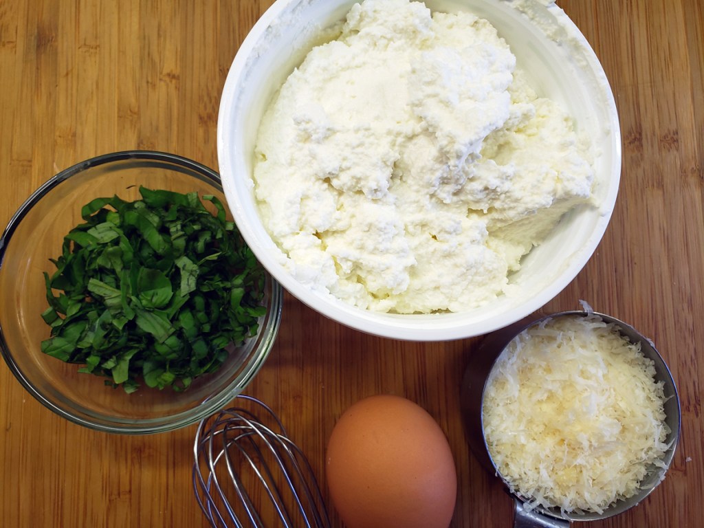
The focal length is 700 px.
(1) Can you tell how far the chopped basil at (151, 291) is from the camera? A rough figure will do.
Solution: 22 cm.
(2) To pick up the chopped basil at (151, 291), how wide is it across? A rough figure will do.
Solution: 7 cm.
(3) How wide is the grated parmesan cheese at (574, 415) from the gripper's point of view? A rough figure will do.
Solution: 7 cm.
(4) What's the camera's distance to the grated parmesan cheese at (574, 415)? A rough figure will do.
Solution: 24 cm.
